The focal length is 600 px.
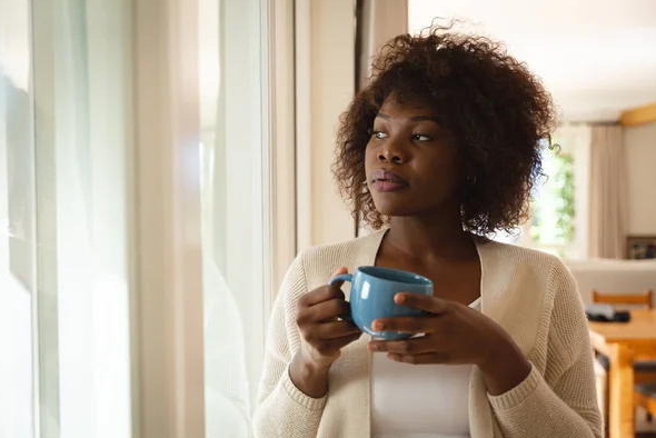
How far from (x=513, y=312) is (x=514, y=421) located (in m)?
0.16

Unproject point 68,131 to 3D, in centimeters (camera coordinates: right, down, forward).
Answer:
(-27, -9, 62)

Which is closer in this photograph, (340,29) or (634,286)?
(340,29)

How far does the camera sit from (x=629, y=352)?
2777 millimetres

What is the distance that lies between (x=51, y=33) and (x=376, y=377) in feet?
2.09

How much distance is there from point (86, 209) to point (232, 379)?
70 centimetres

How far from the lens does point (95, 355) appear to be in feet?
2.20

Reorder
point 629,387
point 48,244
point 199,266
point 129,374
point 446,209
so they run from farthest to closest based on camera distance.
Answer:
1. point 629,387
2. point 446,209
3. point 199,266
4. point 129,374
5. point 48,244

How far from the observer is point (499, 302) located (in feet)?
3.08

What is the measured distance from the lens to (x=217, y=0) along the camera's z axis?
121 centimetres

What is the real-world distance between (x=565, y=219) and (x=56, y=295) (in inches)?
344

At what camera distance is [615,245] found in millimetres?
8413

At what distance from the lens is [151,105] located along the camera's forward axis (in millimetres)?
724

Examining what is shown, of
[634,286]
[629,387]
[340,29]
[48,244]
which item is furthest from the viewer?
[634,286]

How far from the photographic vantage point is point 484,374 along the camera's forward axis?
0.86 meters

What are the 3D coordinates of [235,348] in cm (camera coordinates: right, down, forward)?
(-20, 28, 131)

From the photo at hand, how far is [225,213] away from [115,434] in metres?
0.61

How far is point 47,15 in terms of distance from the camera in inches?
23.2

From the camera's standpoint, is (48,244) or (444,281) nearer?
(48,244)

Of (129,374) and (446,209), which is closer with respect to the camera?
(129,374)

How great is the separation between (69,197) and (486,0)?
3530mm

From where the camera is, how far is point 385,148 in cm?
90

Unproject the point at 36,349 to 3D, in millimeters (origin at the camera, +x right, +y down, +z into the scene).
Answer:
(-281, 126, 578)
